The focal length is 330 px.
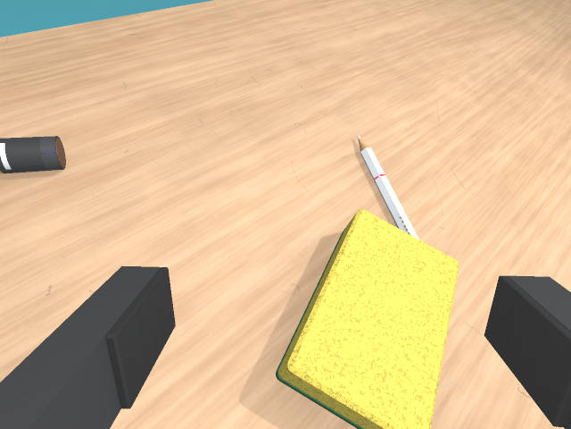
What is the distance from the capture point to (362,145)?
0.249 meters

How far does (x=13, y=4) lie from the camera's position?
1.502 m

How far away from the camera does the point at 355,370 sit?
0.453 ft

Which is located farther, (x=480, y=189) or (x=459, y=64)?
(x=459, y=64)

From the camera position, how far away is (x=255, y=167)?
0.222 m

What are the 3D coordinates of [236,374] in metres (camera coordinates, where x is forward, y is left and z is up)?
(0.152, 0.022, -0.073)

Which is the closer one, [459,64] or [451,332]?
[451,332]

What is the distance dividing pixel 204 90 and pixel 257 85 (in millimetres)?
44

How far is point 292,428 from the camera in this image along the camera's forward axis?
145 millimetres

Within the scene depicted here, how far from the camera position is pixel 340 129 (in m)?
0.264

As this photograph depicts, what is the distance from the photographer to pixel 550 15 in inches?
21.45

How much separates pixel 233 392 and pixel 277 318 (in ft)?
0.128

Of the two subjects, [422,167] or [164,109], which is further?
[422,167]

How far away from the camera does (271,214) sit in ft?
0.671

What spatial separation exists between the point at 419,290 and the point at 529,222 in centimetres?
15.2

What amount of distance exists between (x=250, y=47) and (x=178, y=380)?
26.9 cm

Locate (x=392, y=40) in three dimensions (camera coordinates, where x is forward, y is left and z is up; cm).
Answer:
(36.8, -11.8, 19.2)
